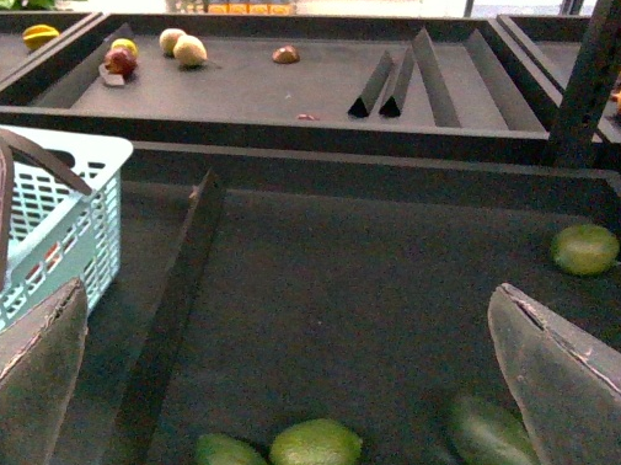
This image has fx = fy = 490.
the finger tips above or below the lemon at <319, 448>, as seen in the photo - Above
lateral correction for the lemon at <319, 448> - Right
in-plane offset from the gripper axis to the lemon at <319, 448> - Right by 2.2 inches; down by 13.6 inches
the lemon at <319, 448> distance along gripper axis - 7.2 inches
